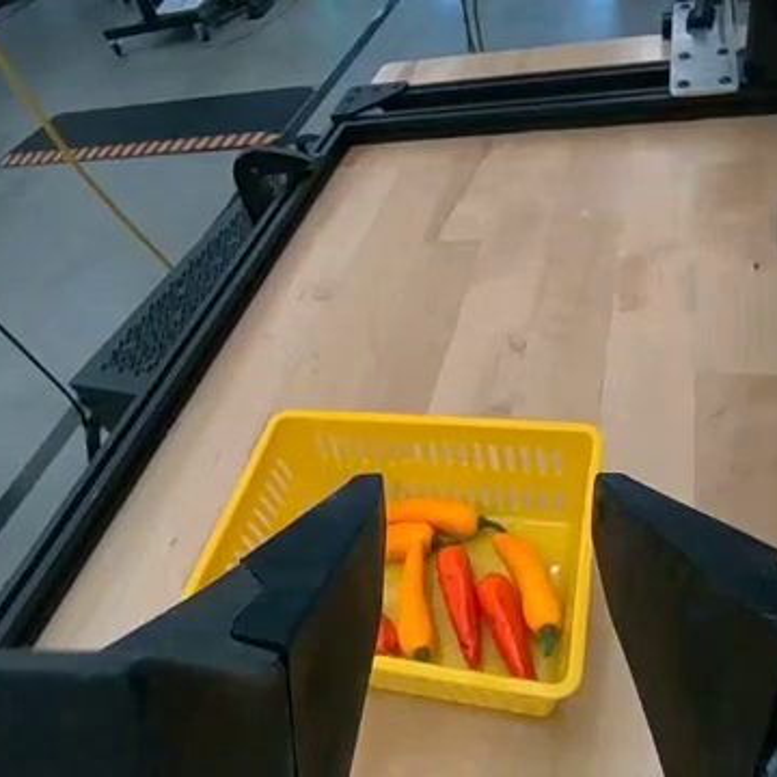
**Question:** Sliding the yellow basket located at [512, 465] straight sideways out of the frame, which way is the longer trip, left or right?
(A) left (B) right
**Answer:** (A) left

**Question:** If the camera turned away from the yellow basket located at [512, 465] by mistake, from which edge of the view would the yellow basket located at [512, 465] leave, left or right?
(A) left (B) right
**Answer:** (B) right

